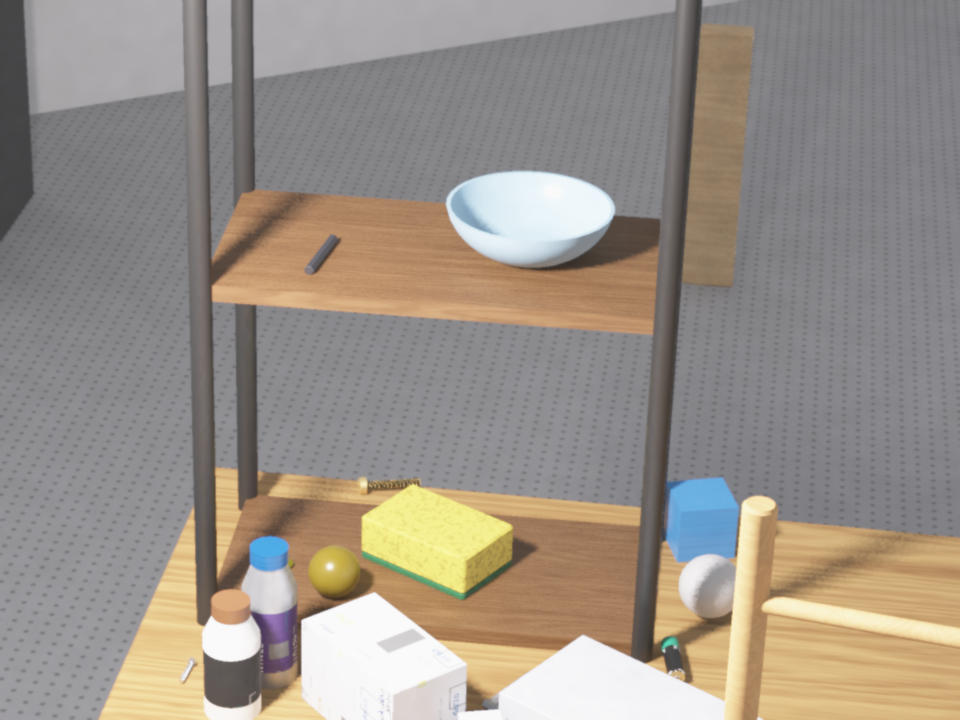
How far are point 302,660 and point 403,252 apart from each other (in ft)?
1.084

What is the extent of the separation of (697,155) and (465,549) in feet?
8.181

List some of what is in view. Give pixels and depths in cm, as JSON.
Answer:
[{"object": "bottle", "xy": [274, 610], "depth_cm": 205.6}, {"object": "block", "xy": [700, 519], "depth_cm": 225.8}]

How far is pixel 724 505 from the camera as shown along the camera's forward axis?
89.07 inches

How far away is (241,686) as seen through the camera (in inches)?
79.98

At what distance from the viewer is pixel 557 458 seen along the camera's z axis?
4.144 meters

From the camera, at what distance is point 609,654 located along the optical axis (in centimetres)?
207.4

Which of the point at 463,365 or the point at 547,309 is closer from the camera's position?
the point at 547,309

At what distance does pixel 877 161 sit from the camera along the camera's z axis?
522.3 cm

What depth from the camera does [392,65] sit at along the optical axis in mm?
5597

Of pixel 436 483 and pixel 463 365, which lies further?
pixel 463 365

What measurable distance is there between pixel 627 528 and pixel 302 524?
0.282m

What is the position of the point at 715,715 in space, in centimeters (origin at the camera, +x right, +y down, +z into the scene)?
(17.9, 27.0, 200.5)

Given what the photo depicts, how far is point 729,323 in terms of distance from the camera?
4577 millimetres

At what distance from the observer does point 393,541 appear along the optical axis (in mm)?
2209

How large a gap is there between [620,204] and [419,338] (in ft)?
2.239

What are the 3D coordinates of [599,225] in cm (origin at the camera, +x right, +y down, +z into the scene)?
(9.5, -10.7, 209.4)

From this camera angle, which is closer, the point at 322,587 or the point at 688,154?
the point at 688,154
